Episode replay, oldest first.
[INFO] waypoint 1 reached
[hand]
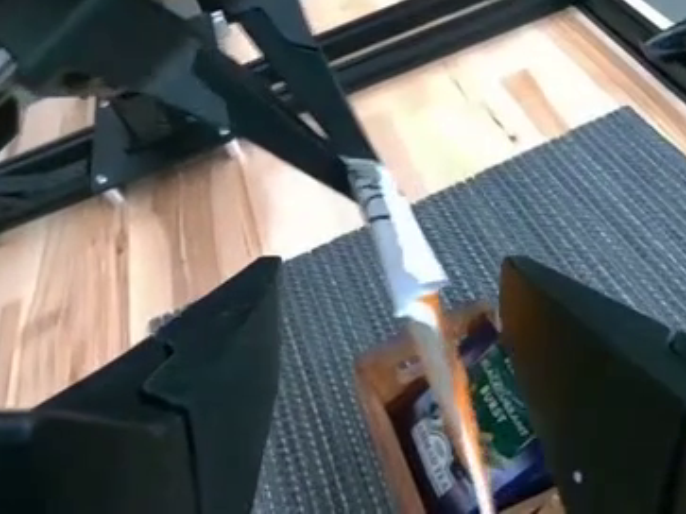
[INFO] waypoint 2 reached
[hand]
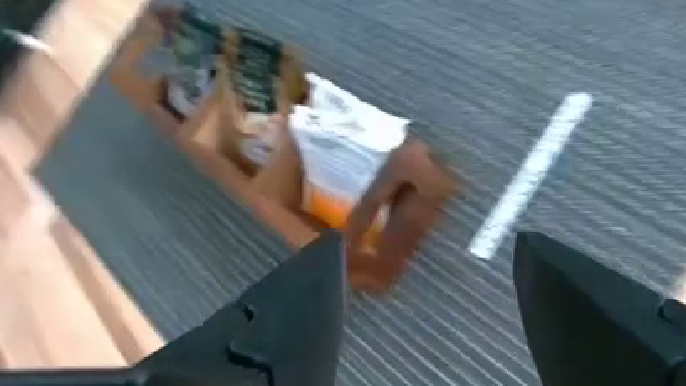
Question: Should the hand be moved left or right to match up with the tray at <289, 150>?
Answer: left

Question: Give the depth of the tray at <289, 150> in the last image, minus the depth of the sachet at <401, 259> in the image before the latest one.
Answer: 20.1 centimeters

